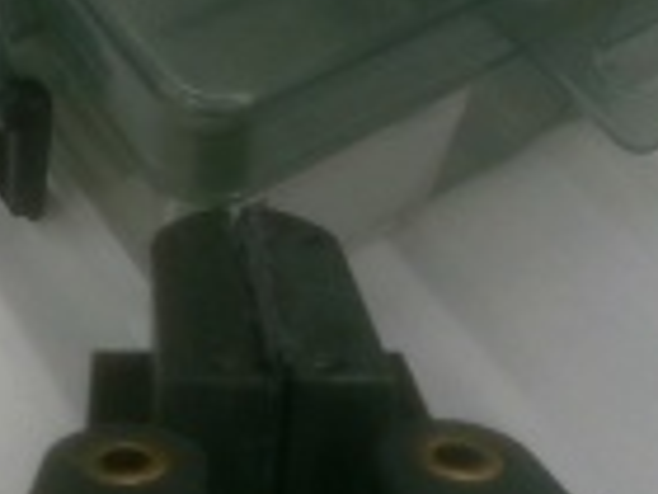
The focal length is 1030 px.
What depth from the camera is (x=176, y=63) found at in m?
0.098

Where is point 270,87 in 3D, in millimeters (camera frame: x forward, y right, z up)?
(98, -6, 15)

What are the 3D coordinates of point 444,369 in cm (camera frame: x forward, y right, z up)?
(13.8, 1.4, -1.6)

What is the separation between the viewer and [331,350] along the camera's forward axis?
81 mm

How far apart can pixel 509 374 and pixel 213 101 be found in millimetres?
62

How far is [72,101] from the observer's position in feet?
0.382

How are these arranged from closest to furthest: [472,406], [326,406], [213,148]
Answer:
[326,406] → [213,148] → [472,406]

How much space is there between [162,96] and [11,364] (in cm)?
5.0

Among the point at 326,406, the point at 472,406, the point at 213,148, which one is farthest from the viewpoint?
the point at 472,406

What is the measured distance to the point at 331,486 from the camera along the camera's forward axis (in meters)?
0.078

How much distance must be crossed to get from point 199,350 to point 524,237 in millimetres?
81

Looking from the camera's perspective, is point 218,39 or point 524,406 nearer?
point 218,39

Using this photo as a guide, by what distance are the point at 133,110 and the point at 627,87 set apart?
5.4cm

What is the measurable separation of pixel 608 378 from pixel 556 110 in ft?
0.125

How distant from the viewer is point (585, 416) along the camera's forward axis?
137mm

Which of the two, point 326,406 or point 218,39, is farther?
point 218,39

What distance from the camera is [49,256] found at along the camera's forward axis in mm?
137

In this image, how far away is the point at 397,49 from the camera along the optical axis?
0.344 ft

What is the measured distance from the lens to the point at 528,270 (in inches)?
5.82

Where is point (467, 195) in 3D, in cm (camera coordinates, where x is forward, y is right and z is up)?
(15.3, 1.9, 0.8)

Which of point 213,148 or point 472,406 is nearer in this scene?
point 213,148

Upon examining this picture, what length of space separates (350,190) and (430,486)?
6.3cm

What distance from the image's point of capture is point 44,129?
12.2 centimetres
